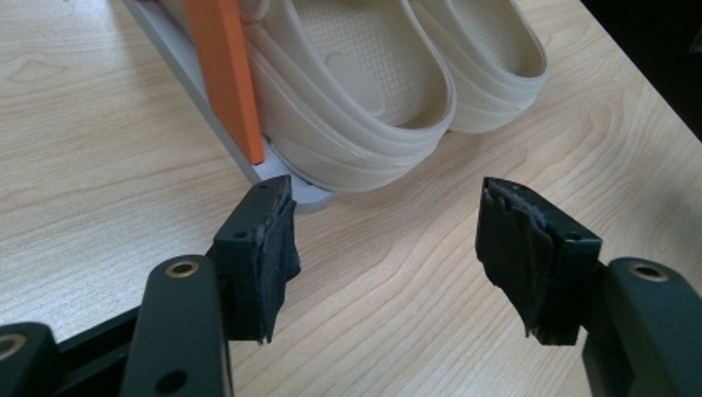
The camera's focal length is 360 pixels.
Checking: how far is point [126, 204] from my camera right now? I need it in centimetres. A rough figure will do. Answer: 15 cm.
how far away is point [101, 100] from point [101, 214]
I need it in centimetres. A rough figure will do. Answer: Looks like 6 cm.
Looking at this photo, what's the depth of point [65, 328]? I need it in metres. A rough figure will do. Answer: It's roughly 0.13 m from the lens.
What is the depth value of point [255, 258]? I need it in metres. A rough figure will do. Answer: 0.07 m, roughly.
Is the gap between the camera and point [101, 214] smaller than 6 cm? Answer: No
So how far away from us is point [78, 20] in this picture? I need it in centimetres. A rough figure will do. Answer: 18 cm, roughly.
